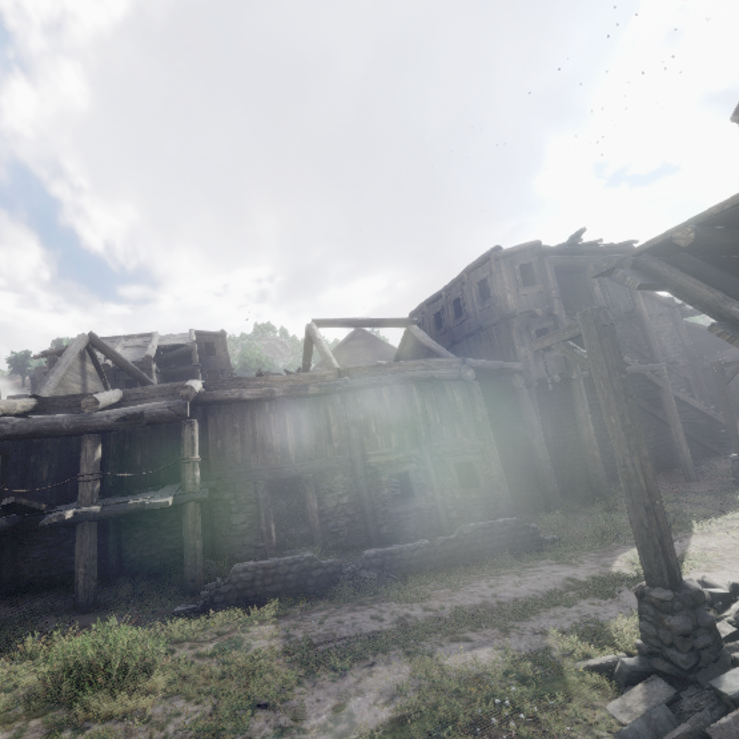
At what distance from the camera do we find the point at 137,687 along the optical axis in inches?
230

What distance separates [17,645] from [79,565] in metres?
2.58

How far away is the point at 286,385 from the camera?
1390cm

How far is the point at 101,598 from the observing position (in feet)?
32.7

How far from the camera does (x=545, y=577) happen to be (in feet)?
29.6

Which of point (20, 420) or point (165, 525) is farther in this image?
point (165, 525)

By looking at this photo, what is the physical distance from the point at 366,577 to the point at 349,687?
420 cm

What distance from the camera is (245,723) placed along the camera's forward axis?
4837 millimetres

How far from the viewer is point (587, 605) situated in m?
7.52

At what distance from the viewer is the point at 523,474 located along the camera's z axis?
2075 cm

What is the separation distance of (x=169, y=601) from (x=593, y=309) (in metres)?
10.0

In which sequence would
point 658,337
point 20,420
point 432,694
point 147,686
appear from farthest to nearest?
1. point 658,337
2. point 20,420
3. point 147,686
4. point 432,694

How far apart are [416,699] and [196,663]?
335 cm

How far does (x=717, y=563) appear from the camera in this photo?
8900 mm

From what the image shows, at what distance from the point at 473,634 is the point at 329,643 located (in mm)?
2315

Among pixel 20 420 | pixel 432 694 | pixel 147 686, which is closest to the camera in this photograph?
pixel 432 694

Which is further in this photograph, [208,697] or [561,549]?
[561,549]

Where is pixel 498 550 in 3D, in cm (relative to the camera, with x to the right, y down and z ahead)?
(337, 476, 1124)

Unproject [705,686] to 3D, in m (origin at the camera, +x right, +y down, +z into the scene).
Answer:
(3.67, 3.48, 4.76)

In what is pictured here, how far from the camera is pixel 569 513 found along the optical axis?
15523 millimetres

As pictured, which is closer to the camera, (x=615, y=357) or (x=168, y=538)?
(x=615, y=357)

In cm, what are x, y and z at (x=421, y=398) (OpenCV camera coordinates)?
(181, 105, 1508)

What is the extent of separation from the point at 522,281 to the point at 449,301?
11.6 ft
